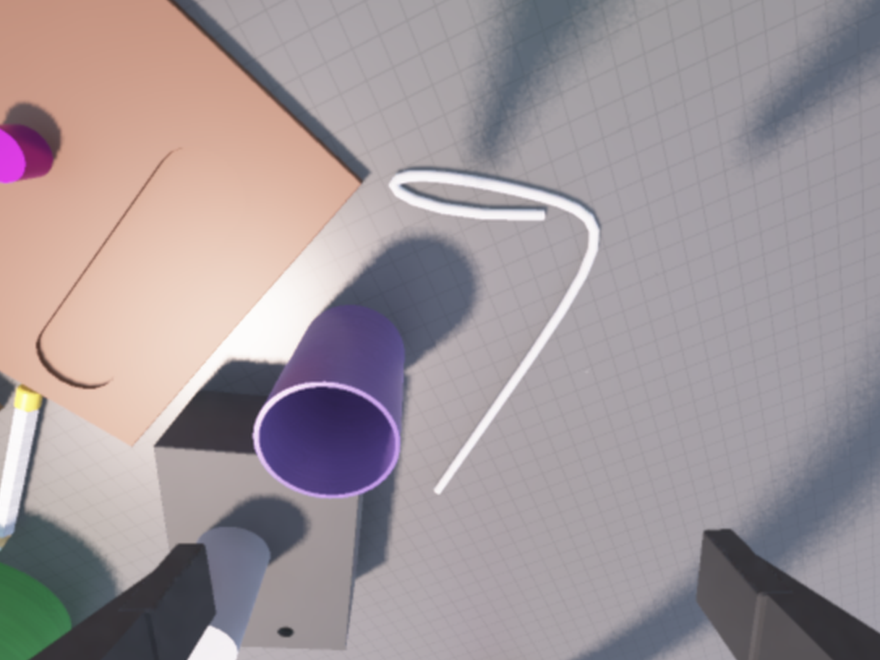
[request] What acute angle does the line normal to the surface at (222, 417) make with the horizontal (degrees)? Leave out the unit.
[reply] 0
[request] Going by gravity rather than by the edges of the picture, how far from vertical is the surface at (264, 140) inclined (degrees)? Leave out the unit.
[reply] 90
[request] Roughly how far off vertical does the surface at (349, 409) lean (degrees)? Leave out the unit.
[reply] 1
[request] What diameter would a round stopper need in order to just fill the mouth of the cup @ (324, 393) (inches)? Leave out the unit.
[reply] 2.1
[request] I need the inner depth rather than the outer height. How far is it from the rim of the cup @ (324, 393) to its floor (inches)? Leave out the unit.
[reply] 3.0
